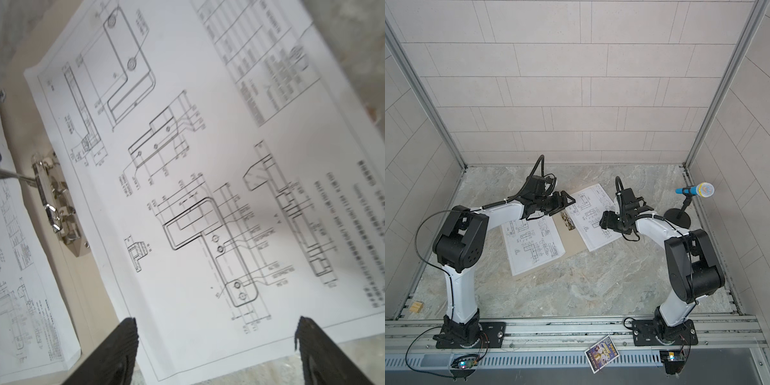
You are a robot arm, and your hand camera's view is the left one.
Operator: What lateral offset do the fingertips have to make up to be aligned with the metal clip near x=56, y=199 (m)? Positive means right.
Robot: -0.160
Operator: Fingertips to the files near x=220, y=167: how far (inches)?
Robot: 3.5
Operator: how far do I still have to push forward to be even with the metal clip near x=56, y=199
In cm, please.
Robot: 13.6
